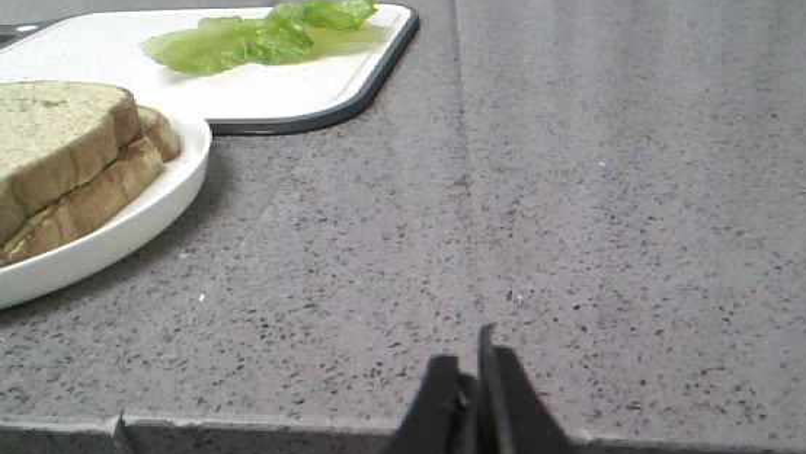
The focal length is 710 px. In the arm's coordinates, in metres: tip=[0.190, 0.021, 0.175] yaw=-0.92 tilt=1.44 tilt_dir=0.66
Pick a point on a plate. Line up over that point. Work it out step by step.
Plate: at (166, 198)
Going straight down, the gripper lands: below the picture
Error right in the picture: about -0.123 m
Error up in the picture: about 0.164 m
Picture right, in the arm's axes = (cos(yaw), sin(yaw)) = (cos(-0.92), sin(-0.92)) = (0.606, -0.796)
Picture up, in the arm's axes = (-sin(yaw), cos(yaw)) = (0.796, 0.606)
Move = error right * picture right + error up * picture up = -0.123 * (0.606, -0.796) + 0.164 * (0.796, 0.606) = (0.056, 0.197) m
Target = tip + move = (0.190, 0.021) + (0.056, 0.197) = (0.246, 0.218) m
Length of the move = sqrt(0.056^2 + 0.197^2) = 0.205 m
Lined up before moving (within 0.02 m)? 0.205 >= 0.02, so no
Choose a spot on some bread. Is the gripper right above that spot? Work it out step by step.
Bread: at (63, 127)
Going straight down, the gripper lands: below the picture
Error right in the picture: about -0.173 m
Error up in the picture: about 0.198 m
Picture right, in the arm's axes = (cos(yaw), sin(yaw)) = (cos(-0.92), sin(-0.92)) = (0.606, -0.796)
Picture up, in the arm's axes = (-sin(yaw), cos(yaw)) = (0.796, 0.606)
Move = error right * picture right + error up * picture up = -0.173 * (0.606, -0.796) + 0.198 * (0.796, 0.606) = (0.053, 0.258) m
Target = tip + move = (0.190, 0.021) + (0.053, 0.258) = (0.243, 0.279) m
Length of the move = sqrt(0.053^2 + 0.258^2) = 0.263 m
Lined up (within 0.02 m)? 0.263 >= 0.02, so no
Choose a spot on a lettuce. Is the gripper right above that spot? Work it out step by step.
Lettuce: at (218, 45)
Going straight down, the gripper lands: below the picture
Error right in the picture: about -0.165 m
Error up in the picture: about 0.377 m
Picture right, in the arm's axes = (cos(yaw), sin(yaw)) = (cos(-0.92), sin(-0.92)) = (0.606, -0.796)
Picture up, in the arm's axes = (-sin(yaw), cos(yaw)) = (0.796, 0.606)
Move = error right * picture right + error up * picture up = -0.165 * (0.606, -0.796) + 0.377 * (0.796, 0.606) = (0.200, 0.360) m
Target = tip + move = (0.190, 0.021) + (0.200, 0.360) = (0.390, 0.381) m
Length of the move = sqrt(0.200^2 + 0.360^2) = 0.412 m
Lined up (within 0.02 m)? 0.412 >= 0.02, so no
